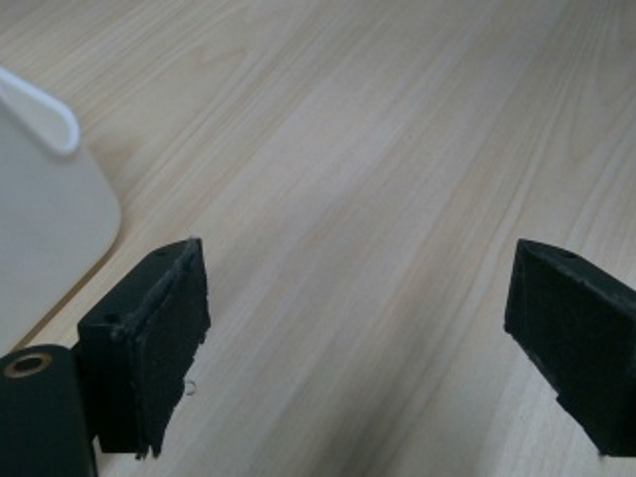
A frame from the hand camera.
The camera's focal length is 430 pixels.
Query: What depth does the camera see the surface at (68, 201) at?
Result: ~5.5 inches
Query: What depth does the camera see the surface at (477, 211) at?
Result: ~6.9 inches
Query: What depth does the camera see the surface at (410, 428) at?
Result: ~5.5 inches
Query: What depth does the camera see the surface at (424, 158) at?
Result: ~7.5 inches
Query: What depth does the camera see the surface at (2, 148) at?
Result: ~4.4 inches
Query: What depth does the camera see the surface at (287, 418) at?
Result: ~5.6 inches
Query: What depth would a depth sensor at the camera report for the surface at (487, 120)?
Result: ~7.8 inches
